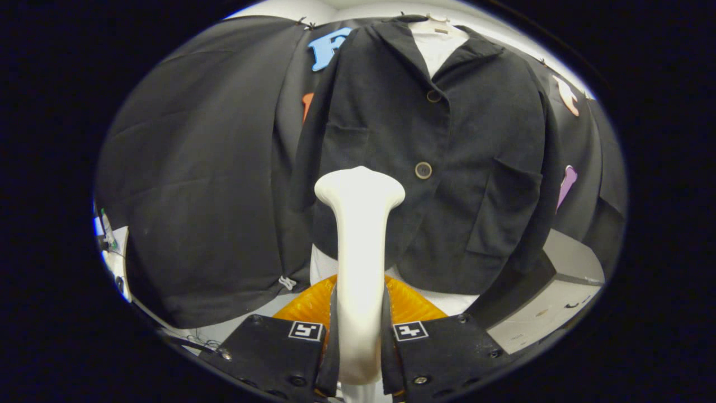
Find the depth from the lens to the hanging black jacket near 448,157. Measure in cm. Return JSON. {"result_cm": 20.1}
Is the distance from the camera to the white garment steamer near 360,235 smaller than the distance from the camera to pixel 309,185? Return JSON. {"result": true}
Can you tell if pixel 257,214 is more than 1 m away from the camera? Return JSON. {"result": false}
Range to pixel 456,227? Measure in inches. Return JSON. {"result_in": 8.5}
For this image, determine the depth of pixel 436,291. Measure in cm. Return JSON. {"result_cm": 23.3}
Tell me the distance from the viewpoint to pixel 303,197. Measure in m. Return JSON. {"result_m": 0.317}
